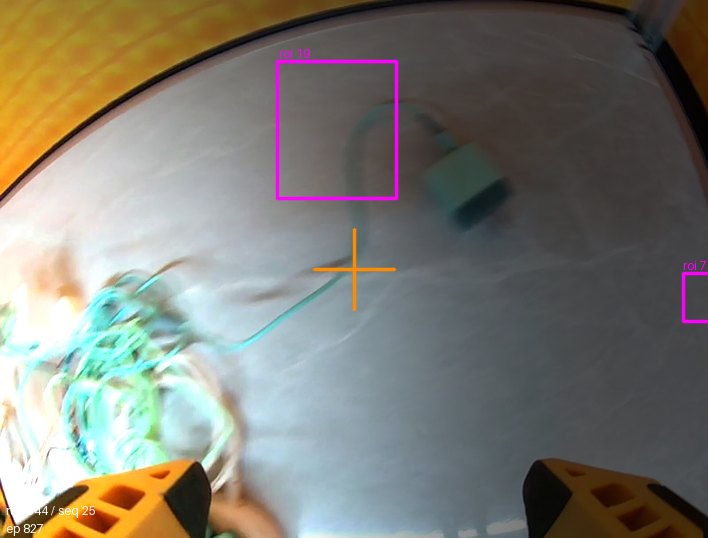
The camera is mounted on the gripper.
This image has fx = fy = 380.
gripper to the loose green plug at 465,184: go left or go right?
right

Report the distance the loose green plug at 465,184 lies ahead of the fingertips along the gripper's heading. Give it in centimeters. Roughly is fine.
17 centimeters

